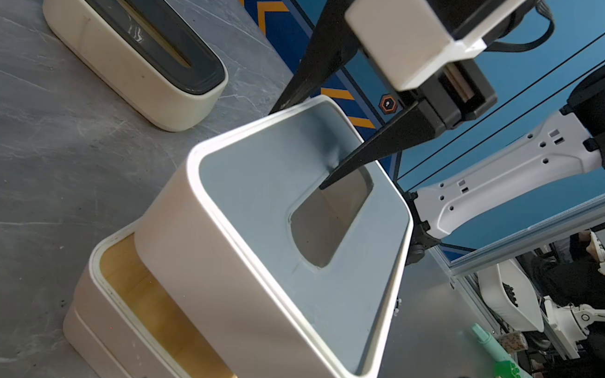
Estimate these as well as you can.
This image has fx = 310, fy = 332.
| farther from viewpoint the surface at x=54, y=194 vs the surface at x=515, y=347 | the surface at x=515, y=347 |
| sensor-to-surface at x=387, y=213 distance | 0.232 m |
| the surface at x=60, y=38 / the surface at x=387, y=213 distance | 0.410 m |
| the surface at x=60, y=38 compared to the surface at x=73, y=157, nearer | the surface at x=73, y=157 |
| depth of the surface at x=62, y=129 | 0.327 m |
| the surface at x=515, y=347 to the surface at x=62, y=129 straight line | 0.920 m |
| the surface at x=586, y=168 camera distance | 0.350 m |
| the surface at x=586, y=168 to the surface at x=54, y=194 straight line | 0.551 m |
